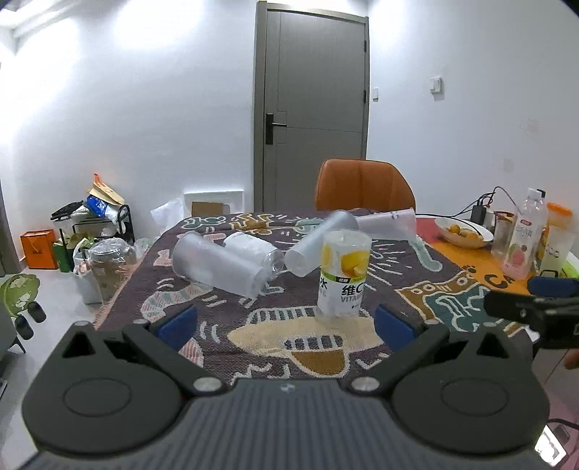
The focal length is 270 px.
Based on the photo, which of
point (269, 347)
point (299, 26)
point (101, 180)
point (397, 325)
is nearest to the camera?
point (397, 325)

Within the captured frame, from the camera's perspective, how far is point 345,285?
32.1cm

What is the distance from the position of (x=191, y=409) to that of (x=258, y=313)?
33.8 centimetres

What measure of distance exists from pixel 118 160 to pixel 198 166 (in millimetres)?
638

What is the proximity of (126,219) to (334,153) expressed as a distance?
1.648 m

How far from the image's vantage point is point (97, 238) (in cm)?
165.5

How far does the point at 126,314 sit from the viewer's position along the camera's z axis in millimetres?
349

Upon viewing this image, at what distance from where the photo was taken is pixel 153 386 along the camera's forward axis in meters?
0.053

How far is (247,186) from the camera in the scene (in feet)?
6.333

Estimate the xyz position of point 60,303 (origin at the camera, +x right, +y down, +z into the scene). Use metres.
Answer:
(-1.567, 0.426, 1.341)

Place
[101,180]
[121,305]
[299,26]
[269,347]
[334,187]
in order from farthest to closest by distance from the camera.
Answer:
1. [101,180]
2. [299,26]
3. [334,187]
4. [121,305]
5. [269,347]

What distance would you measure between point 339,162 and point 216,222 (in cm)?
60.3

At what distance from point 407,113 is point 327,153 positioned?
28.19 inches

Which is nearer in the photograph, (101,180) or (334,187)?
(334,187)

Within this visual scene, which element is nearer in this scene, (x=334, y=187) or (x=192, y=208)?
(x=334, y=187)

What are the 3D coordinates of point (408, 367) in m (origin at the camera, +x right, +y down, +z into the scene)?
(0.034, 0.036, 0.065)

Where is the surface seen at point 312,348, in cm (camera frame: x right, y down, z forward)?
(3.3, 13.5, 32.1)

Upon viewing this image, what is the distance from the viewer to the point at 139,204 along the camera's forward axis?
1819mm

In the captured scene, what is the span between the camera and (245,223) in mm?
713

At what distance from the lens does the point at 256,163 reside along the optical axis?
1877 millimetres

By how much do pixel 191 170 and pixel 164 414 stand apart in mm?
1963

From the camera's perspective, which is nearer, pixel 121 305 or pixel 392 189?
pixel 121 305

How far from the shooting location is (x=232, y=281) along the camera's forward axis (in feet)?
1.345
